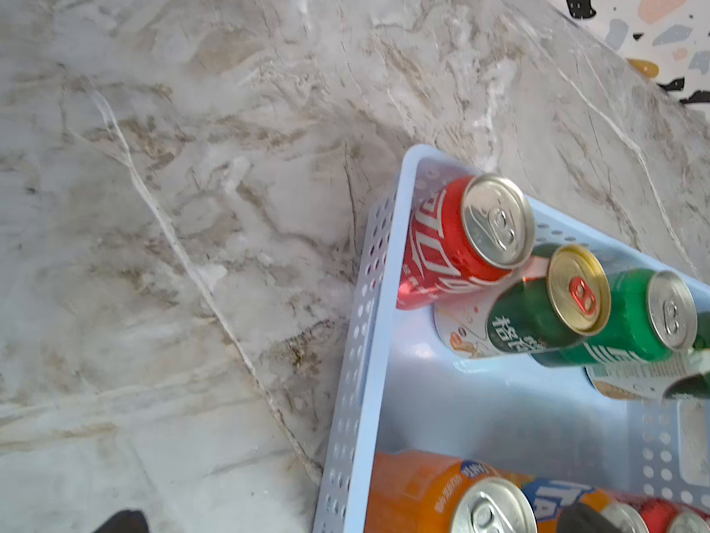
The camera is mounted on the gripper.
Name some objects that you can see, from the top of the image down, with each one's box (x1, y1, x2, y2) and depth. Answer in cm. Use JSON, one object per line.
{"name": "red soda can", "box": [397, 174, 534, 310], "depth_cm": 23.1}
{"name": "green soda can", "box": [434, 245, 611, 358], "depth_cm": 25.3}
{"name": "green soda can", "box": [532, 268, 697, 367], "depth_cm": 28.8}

